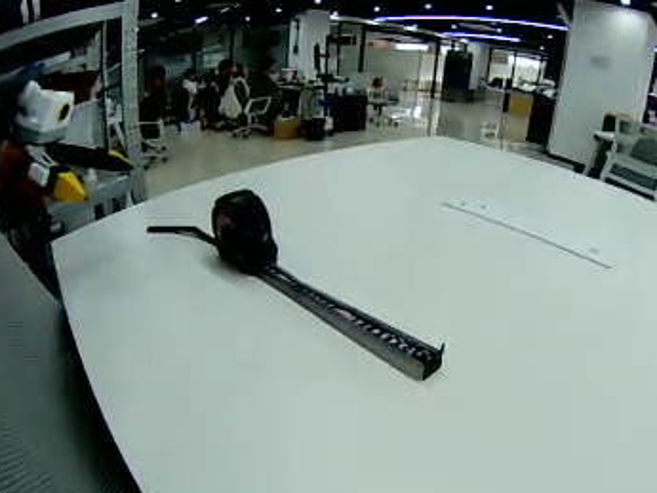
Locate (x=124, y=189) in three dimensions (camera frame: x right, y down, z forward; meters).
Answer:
(-0.639, -0.204, 1.150)

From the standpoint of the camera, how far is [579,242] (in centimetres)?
55.6

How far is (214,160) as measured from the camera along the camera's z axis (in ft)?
13.725

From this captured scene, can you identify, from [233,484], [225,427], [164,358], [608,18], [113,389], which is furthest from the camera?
[608,18]

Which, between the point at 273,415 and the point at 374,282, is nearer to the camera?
the point at 273,415

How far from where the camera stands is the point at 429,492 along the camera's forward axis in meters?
0.209

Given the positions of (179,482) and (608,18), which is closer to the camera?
(179,482)

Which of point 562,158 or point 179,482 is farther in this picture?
point 562,158

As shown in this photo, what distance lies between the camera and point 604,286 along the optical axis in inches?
17.12

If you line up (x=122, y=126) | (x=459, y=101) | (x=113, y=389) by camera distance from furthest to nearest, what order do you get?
(x=459, y=101), (x=122, y=126), (x=113, y=389)

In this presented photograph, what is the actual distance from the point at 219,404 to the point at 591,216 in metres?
0.745

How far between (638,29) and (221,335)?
6.028 metres

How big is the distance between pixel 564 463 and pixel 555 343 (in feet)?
0.477

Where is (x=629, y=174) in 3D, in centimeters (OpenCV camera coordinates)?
(210.8, -65.0, 232.0)

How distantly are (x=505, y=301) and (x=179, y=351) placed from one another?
0.335 meters

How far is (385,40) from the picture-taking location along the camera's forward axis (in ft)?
19.961

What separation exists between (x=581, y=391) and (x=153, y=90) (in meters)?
5.259

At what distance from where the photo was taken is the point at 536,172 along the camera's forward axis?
96.7 cm

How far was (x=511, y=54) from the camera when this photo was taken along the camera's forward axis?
555.3 cm

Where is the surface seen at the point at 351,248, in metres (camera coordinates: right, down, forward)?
(0.029, 0.002, 0.519)

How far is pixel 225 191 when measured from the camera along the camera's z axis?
30.35 inches

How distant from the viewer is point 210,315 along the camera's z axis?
39.6cm

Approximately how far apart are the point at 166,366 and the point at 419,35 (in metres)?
6.884
